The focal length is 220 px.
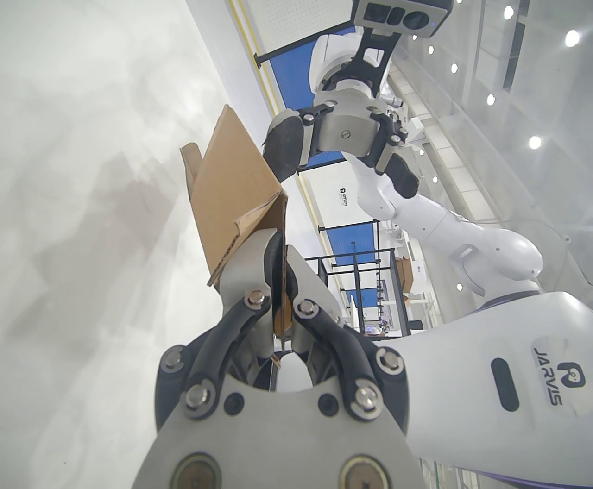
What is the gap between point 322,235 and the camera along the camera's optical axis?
397.5 centimetres

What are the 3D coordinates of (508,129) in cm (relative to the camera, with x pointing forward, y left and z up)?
(355.9, -395.0, 208.5)

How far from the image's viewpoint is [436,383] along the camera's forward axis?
0.343m

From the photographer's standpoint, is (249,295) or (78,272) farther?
(78,272)

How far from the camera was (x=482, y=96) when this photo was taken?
3.838 metres

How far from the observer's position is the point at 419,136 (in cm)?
548.4

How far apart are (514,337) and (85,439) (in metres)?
0.510

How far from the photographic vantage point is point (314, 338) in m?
0.077

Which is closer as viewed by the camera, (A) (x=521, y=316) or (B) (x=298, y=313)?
(B) (x=298, y=313)

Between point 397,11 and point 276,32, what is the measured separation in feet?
9.473

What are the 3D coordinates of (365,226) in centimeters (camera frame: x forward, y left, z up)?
(369.4, -137.5, 37.5)

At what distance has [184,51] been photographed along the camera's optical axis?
32.8 cm

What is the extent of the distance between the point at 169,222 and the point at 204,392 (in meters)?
0.259

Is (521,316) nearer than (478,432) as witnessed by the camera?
No

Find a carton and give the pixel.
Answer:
[231, 195]

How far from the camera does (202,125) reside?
0.362 metres

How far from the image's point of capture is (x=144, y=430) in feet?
0.663

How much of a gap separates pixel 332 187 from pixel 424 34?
3603 mm
